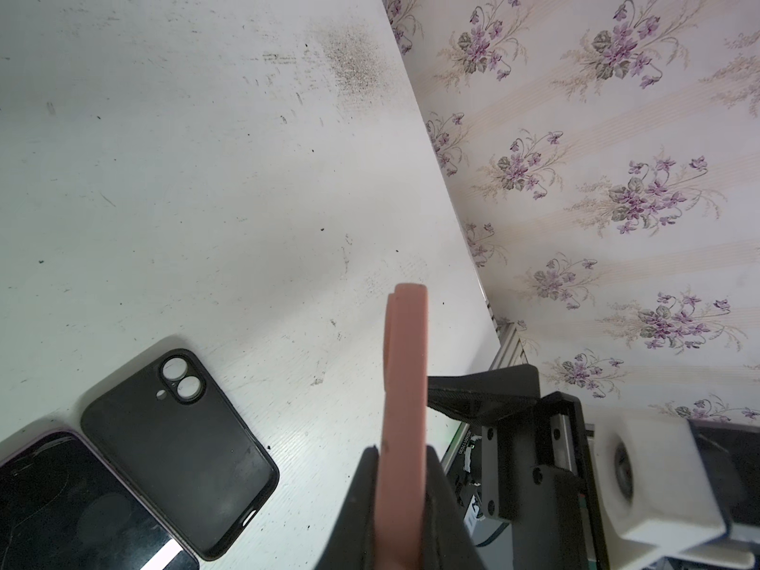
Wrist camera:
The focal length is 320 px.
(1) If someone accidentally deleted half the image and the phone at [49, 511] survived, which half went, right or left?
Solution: right
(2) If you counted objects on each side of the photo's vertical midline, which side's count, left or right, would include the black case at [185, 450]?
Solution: left
